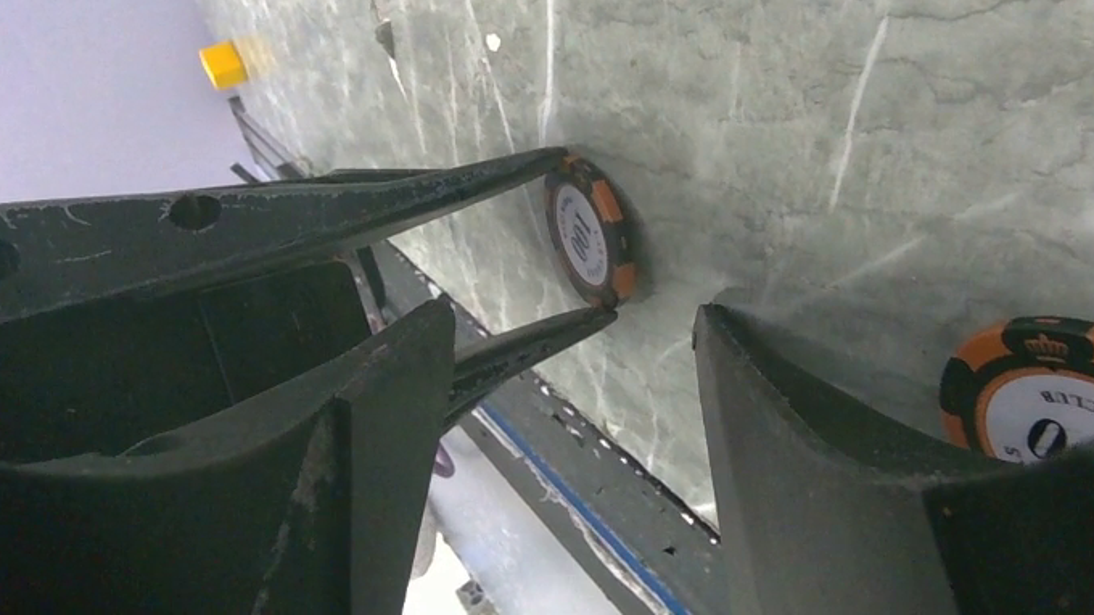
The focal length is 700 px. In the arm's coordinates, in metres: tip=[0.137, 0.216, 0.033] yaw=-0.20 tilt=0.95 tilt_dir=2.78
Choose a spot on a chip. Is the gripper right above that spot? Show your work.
Chip: pixel (1057, 382)
Where the gripper would land: (661, 264)
Error right in the image ≈ 0.075 m
Error up in the image ≈ 0.041 m (measured in the arm's xy plane; from this camera angle, the point appears below the landing spot)
Image right, in the arm's axes = (cos(yaw), sin(yaw)) = (cos(-0.20), sin(-0.20)) = (0.980, -0.199)
Image up, in the arm's axes = (-sin(yaw), cos(yaw)) = (0.199, 0.980)
Move = error right × image right + error up × image up = 0.075 × (0.980, -0.199) + 0.041 × (0.199, 0.980) = (0.082, 0.025) m
New position = tip + move = (0.137, 0.216) + (0.082, 0.025) = (0.219, 0.241) m
Distance to move = √(0.082² + 0.025²) = 0.086 m
Lined up (within 0.02 m)? 0.086 ≥ 0.02, so no
